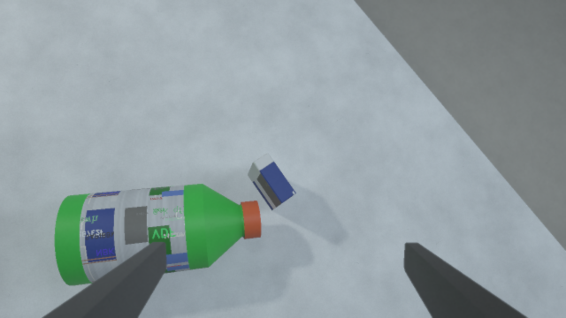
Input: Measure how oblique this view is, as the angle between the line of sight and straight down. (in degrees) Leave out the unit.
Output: 18
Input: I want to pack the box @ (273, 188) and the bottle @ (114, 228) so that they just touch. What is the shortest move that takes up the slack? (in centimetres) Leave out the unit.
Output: 1.2
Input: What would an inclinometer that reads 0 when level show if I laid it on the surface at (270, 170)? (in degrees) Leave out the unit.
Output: 0
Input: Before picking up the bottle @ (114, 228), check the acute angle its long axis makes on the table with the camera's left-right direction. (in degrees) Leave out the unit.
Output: 7
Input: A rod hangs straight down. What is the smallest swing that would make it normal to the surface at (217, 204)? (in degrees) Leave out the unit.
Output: 46
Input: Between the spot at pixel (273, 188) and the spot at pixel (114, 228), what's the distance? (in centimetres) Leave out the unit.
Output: 11.6
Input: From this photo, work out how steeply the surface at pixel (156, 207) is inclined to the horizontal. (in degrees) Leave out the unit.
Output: 25
